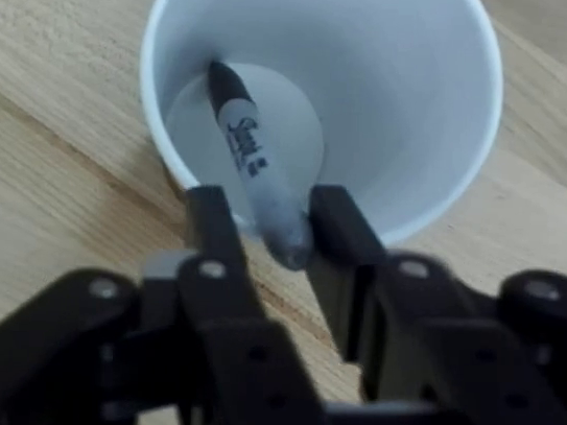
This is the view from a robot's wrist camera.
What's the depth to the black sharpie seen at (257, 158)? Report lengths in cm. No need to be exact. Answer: 19 centimeters
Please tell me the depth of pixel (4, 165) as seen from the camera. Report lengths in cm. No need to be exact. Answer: 27 centimeters
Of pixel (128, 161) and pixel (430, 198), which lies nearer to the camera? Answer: pixel (430, 198)
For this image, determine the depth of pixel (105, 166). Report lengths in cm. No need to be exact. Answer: 28 centimeters
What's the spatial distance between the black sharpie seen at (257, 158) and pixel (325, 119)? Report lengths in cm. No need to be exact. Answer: 10 centimeters
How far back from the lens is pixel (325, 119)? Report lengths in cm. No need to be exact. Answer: 29 centimeters
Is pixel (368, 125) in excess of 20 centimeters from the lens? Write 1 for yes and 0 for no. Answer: 1
